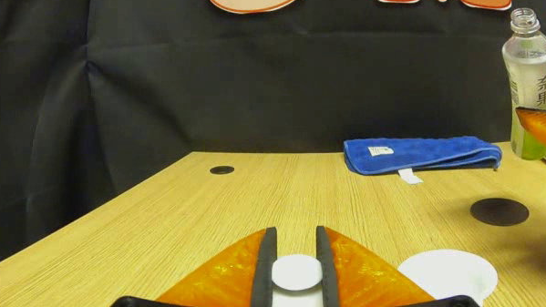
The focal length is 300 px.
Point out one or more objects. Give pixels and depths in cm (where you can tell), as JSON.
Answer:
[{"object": "bottle", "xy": [530, 80]}, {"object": "folded blue towel", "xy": [421, 153], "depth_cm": 61.3}, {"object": "dark round coaster", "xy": [499, 211], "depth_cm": 35.9}, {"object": "open white teacup", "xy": [450, 273]}, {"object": "white teacup lid", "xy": [297, 285], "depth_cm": 10.5}]

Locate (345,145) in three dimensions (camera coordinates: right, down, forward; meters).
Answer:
(0.176, -0.020, 0.701)

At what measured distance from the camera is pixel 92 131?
68.8 cm

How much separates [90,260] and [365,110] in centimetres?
66.7

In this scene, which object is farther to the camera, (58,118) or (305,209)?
(58,118)

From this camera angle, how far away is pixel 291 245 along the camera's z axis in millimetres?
380

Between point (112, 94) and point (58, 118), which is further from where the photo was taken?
point (112, 94)

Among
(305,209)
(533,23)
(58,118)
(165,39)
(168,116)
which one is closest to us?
(533,23)

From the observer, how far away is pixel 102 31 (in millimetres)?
619

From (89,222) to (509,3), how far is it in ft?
3.301

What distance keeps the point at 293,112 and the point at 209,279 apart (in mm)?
636

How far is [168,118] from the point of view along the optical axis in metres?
0.751

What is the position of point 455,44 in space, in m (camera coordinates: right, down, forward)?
(0.426, -0.275, 0.537)

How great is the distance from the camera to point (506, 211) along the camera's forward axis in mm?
350

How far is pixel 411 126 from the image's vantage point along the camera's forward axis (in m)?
0.675

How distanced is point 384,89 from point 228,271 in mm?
651

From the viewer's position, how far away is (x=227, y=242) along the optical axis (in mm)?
387

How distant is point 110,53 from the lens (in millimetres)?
645
